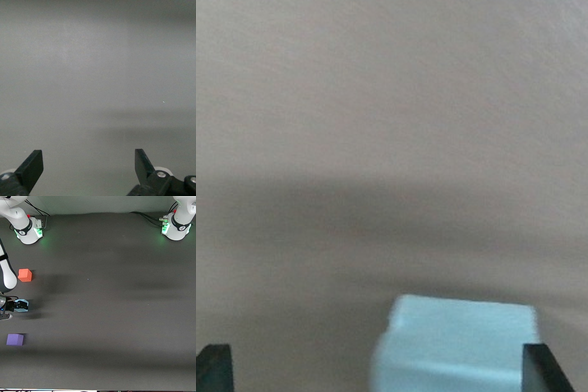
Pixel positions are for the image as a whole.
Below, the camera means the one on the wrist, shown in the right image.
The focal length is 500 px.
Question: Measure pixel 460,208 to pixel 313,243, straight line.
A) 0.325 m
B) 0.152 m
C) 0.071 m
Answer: C)

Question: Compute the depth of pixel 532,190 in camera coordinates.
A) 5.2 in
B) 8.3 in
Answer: B)

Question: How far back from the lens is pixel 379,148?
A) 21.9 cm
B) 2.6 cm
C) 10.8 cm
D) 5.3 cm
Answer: A)

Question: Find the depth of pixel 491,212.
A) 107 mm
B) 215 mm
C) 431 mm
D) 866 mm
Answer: B)

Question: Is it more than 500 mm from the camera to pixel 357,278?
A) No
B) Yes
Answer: A)

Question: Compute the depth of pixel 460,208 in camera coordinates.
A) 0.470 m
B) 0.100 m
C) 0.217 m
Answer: C)

